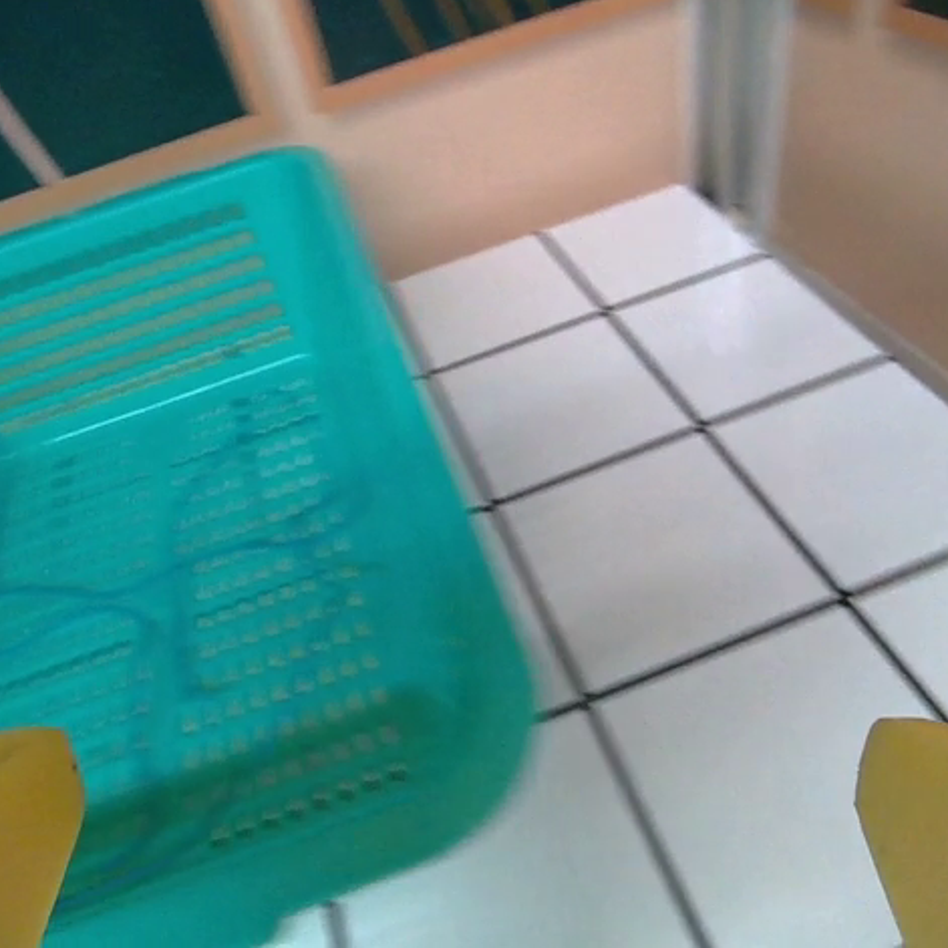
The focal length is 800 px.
**Question:** Left or right: where is the teal basket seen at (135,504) relative to the jaws?
**Answer:** left

**Question:** Along the gripper's pointing direction, would the teal basket lie beyond a 0.2m advance? Return a boolean.
**Answer:** true

